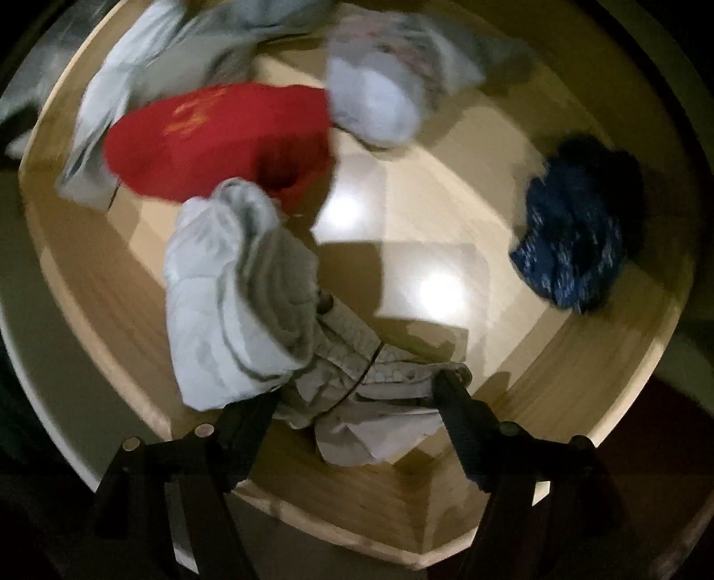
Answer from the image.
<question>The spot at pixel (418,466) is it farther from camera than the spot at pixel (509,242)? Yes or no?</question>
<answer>yes</answer>
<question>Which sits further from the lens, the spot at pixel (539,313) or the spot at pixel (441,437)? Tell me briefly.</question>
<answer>The spot at pixel (441,437), by depth.</answer>
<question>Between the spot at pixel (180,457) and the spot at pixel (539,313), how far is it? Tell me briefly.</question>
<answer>~28.8 cm</answer>
